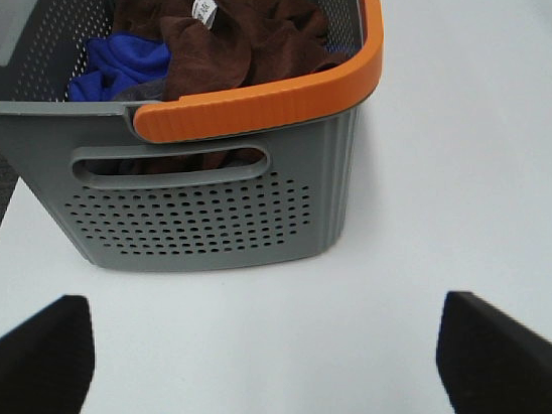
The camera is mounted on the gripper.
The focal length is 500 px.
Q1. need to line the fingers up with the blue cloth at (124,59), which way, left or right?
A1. left

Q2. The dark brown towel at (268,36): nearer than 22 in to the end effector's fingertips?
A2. yes

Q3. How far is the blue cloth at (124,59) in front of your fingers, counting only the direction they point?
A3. 377 mm

